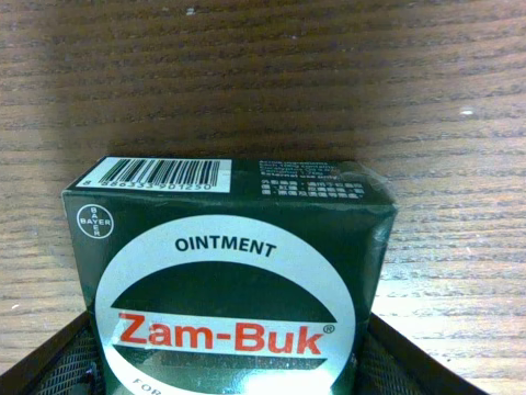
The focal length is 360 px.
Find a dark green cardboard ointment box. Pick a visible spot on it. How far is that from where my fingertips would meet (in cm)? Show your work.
Where the fingertips would meet: pixel (213, 324), depth ≈ 9.5 cm
Dark green cardboard ointment box: pixel (231, 247), depth ≈ 6.5 cm
Forward = object depth - fingertip depth = 6.5 - 9.5 = -3.0 cm
Right of the fingertips ≈ 0.4 cm
Down from the fingertips ≈ -2.5 cm
Distance = √(forward² + right² + down²) = √((-3.0)² + 0.4² + (-2.5)²) = 3.9 cm
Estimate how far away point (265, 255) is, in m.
0.065
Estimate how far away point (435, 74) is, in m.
0.077
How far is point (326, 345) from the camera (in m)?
0.071
